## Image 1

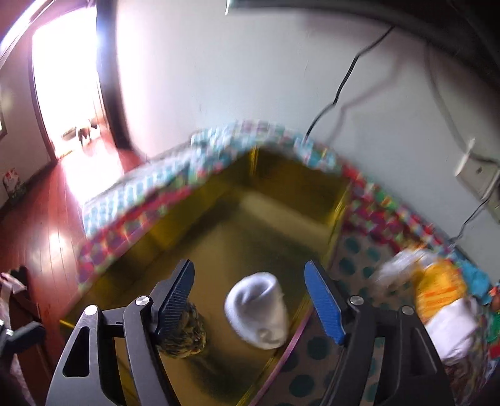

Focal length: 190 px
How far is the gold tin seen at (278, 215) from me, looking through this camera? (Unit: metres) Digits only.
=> 0.249
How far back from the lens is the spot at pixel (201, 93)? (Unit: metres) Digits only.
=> 0.544
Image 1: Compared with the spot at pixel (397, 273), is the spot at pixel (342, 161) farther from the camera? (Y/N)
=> Y
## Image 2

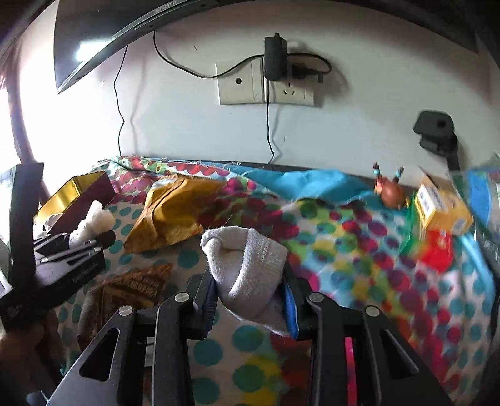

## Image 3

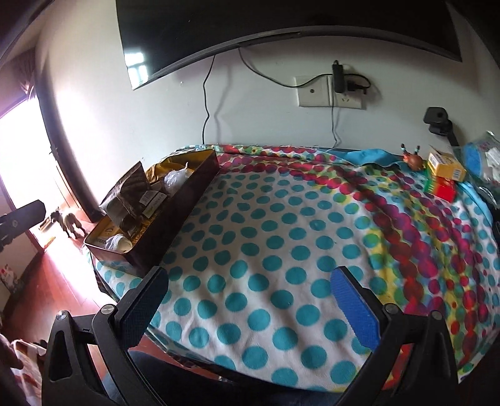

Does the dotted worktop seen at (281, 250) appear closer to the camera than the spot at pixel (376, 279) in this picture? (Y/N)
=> N
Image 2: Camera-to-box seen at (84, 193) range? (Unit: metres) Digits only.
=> 0.234
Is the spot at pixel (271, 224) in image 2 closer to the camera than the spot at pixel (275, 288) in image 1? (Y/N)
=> N
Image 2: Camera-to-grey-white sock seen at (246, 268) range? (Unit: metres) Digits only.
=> 0.089
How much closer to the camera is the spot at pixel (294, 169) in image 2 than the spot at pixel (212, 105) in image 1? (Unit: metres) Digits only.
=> 0.201
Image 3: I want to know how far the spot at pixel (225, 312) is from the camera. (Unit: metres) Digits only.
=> 0.186
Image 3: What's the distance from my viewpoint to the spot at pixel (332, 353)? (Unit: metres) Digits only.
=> 0.128
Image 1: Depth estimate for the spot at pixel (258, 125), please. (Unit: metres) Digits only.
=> 0.406
